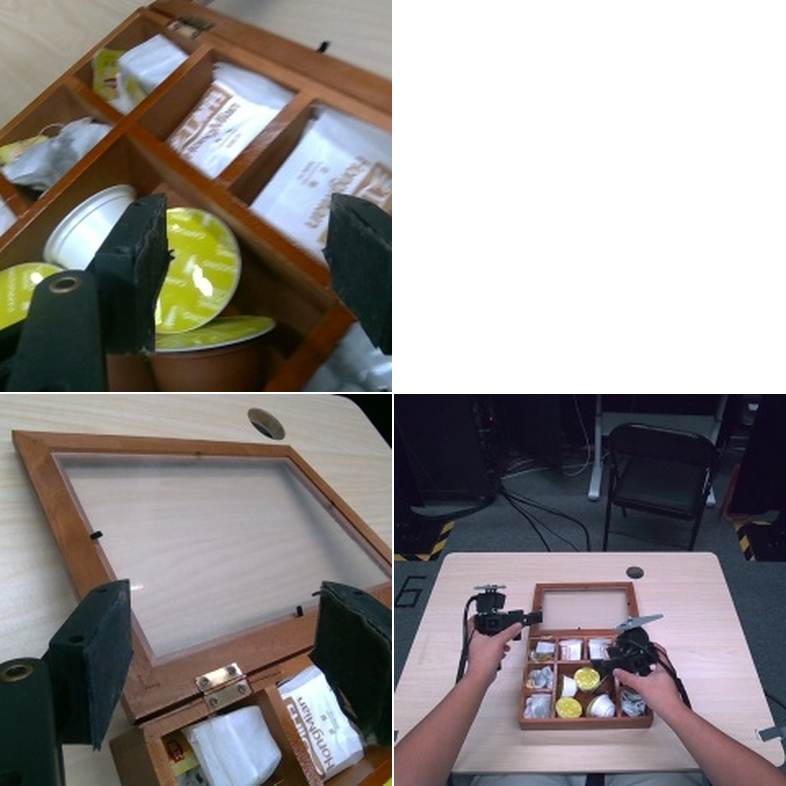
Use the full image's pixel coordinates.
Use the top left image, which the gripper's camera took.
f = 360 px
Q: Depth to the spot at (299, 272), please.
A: 11.9 cm.
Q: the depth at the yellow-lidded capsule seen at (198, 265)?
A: 14.3 cm.
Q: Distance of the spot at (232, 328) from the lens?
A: 12.8 cm.
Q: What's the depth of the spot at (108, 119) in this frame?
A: 18.2 cm.
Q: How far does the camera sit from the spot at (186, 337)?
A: 12.5 cm.
